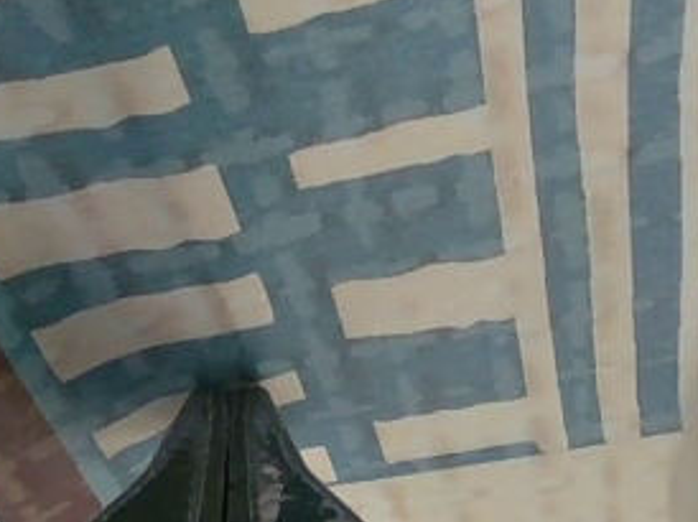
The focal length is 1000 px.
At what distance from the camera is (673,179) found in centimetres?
12.9

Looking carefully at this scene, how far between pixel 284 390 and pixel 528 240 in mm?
42

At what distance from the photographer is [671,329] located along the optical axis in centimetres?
14.8

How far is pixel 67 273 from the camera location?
0.13 metres

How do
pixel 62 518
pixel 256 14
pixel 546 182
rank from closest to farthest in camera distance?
1. pixel 256 14
2. pixel 546 182
3. pixel 62 518

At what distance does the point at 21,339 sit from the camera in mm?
132

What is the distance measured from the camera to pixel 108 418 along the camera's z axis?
0.476 ft

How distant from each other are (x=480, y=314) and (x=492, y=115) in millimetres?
33

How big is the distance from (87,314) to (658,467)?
9.7 cm

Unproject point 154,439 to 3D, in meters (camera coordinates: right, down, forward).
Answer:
(-0.030, 0.027, 0.149)

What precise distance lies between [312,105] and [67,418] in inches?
2.46

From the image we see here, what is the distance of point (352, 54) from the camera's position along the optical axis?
0.11m

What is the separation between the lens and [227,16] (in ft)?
0.34

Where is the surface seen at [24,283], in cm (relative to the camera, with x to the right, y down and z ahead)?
(-4.2, 0.3, 12.6)

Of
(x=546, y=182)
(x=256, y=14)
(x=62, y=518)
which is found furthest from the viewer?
(x=62, y=518)

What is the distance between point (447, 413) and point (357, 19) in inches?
2.77

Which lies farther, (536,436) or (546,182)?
(536,436)

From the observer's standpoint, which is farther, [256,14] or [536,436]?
[536,436]

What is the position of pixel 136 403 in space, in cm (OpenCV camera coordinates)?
(-3.1, 2.1, 14.4)

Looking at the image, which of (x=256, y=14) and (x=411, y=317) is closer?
(x=256, y=14)

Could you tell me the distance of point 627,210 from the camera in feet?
0.43

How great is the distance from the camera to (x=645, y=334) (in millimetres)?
148
